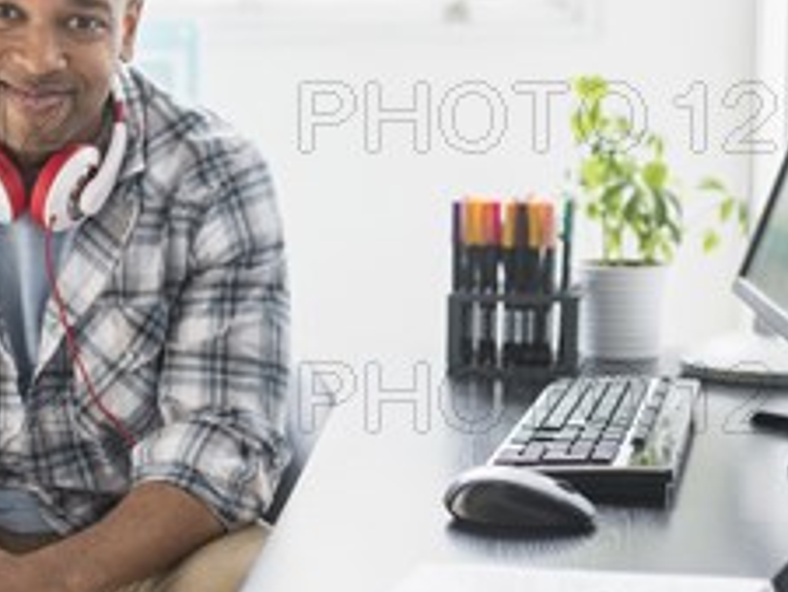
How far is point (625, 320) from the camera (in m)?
2.025
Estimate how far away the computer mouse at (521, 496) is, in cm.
128.8
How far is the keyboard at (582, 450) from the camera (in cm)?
152.6
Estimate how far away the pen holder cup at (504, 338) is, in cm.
193.0
